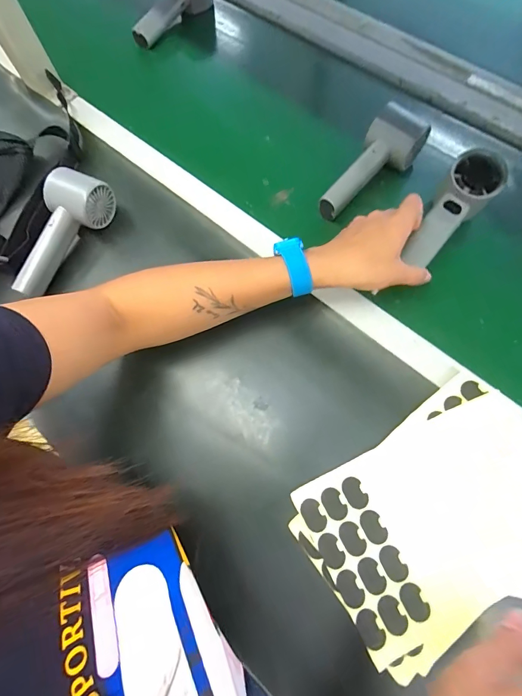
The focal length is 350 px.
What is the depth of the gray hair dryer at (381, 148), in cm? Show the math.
Endpoints: (405, 111), (331, 221)
Actual size ≈ 15.9 cm
Size in pixels = √((405 − 331)² + (221 − 111)²) = 133 px
Depth = focal length × actual size / size in pixels = 350 × 15.9 / 133 = 41.8 cm
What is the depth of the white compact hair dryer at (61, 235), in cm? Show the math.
Endpoints: (70, 168), (29, 297)
Actual size ≈ 16.4 cm
Size in pixels = √((70 − 29)² + (297 − 168)²) = 135 px
Depth = focal length × actual size / size in pixels = 350 × 16.4 / 135 = 42.5 cm
